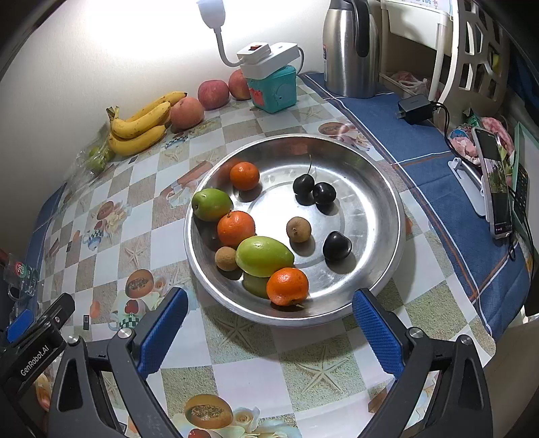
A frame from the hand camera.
To get to the blue cloth @ column 382, row 128, does the wide steel bowl @ column 367, row 212 need to travel up or down in the frame? Return JSON. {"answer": "up"}
In terms of width, is the dark cherry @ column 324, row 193 larger than 15 millimeters? Return JSON. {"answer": true}
What camera-frame translation would place the dark cherry @ column 324, row 193 exactly where the wide steel bowl @ column 367, row 212 is (left/right, up/down, forward/back)? Use millimetres. Count right and down and forward as positive. Return JSON. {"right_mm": 52, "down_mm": 19, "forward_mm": 0}
